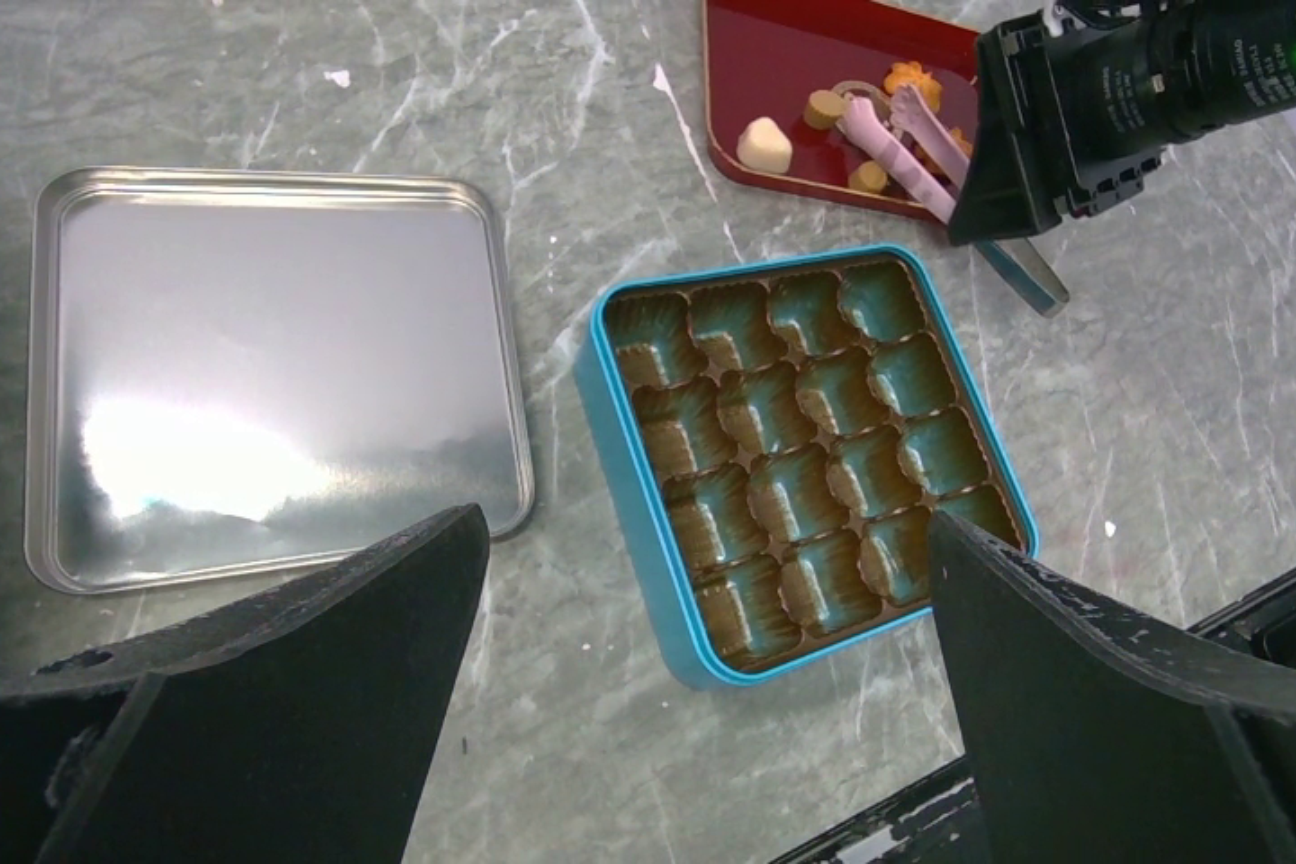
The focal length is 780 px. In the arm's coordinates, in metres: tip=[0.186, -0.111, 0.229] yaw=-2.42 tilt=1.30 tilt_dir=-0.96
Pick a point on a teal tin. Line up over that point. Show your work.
Teal tin: pixel (791, 427)
Spot straight below the gripper: (544, 655)
Gap right in the picture ≈ 0.109 m
Gap up in the picture ≈ 0.115 m
Picture right, in the arm's axes = (cos(yaw), sin(yaw)) = (cos(-2.42), sin(-2.42)) = (-0.751, -0.661)
Picture up, in the arm's axes = (-sin(yaw), cos(yaw)) = (0.661, -0.751)
Move = gap right · picture right + gap up · picture up = 0.109 · (-0.751, -0.661) + 0.115 · (0.661, -0.751) = (-0.006, -0.158) m
New position = tip + move = (0.186, -0.111) + (-0.006, -0.158) = (0.180, -0.269) m
Distance to move = √((-0.006)² + (-0.158)²) = 0.158 m
Lined up before the move (within 0.02 m)? 0.158 ≥ 0.02, so no
